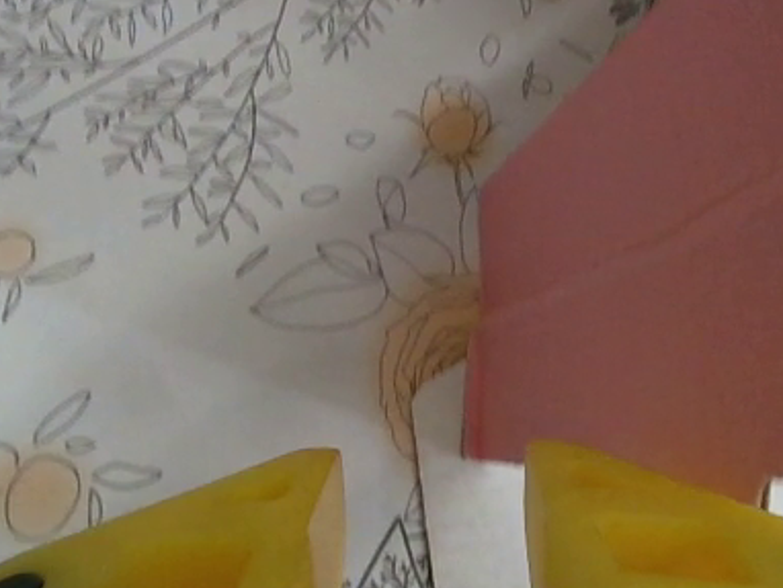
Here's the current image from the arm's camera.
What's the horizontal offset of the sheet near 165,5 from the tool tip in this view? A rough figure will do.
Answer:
About 6 cm to the left.
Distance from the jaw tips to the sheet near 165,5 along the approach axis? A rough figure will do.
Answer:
Approx. 10 cm.
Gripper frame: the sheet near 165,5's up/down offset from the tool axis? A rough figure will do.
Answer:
Looks like 3 cm up.
